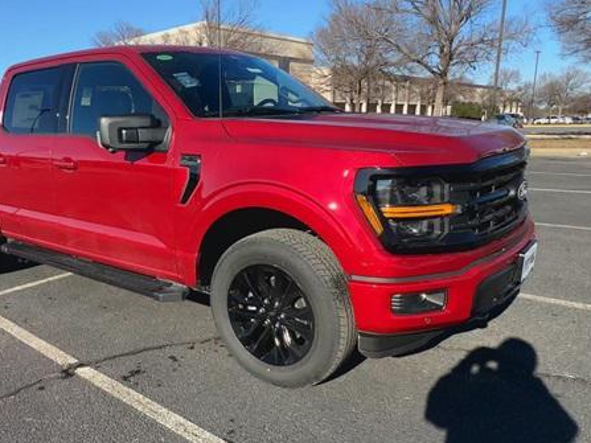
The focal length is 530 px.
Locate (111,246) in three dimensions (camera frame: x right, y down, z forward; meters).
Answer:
(-1.28, 0.17, 3.66)

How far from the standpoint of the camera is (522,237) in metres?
3.24

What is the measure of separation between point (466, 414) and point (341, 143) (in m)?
1.50

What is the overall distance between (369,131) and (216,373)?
5.48 ft

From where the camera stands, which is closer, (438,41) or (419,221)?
(419,221)

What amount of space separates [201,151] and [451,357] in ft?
6.49

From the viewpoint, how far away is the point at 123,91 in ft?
11.8

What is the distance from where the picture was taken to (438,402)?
9.39 feet

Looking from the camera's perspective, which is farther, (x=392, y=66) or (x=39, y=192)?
(x=392, y=66)

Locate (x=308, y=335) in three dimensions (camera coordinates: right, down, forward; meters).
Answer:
(0.07, 0.61, 2.88)

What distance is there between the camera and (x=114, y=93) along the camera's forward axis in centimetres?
367

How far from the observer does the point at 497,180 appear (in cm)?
292

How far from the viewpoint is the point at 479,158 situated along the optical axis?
106 inches

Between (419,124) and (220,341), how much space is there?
1913 millimetres

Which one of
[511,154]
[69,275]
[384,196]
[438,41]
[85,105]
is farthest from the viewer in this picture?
[438,41]

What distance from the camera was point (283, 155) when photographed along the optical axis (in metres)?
2.75

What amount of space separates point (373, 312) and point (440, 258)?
1.36 ft

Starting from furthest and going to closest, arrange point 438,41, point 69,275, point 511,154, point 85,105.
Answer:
point 438,41 > point 69,275 > point 85,105 > point 511,154

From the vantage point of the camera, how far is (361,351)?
8.86 ft

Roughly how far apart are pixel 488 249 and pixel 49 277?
4113 mm

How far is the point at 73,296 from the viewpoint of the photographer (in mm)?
4508

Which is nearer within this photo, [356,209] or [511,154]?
[356,209]

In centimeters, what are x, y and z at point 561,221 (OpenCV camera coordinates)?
(360, 0, 742)
